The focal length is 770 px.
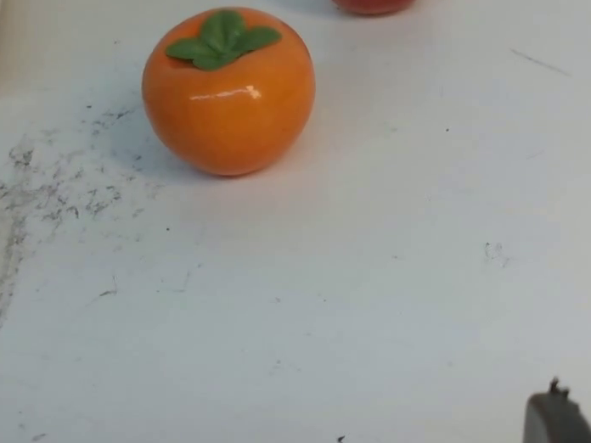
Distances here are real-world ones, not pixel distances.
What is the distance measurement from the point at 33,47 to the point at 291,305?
322mm

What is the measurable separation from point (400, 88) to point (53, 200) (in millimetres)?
194

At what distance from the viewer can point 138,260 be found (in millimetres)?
347

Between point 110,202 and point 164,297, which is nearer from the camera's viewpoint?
point 164,297

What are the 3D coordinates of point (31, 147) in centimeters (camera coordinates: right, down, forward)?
(-14.7, -4.1, 43.5)

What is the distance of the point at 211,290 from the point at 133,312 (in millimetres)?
34

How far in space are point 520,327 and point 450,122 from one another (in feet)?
0.466

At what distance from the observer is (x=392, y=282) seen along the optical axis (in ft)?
1.029

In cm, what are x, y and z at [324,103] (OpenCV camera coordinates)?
(1.6, -6.5, 42.8)

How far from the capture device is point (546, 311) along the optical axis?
29.0cm

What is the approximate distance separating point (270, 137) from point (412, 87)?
109 mm

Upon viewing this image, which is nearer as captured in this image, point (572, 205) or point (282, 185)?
point (572, 205)

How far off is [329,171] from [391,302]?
9.5 cm

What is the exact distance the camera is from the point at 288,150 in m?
0.396

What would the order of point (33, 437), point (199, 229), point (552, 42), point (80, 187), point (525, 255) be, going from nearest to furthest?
point (33, 437) → point (525, 255) → point (199, 229) → point (80, 187) → point (552, 42)

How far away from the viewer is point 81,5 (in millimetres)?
575

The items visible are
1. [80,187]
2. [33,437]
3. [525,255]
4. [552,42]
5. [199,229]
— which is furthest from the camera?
[552,42]

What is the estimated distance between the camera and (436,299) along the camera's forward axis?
302 millimetres

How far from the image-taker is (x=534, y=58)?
43.2 cm

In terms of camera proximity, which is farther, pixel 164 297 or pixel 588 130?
pixel 588 130

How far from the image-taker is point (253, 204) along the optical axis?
366mm

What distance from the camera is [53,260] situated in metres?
0.355

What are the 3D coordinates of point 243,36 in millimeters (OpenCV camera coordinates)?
(-25, -87, 369)
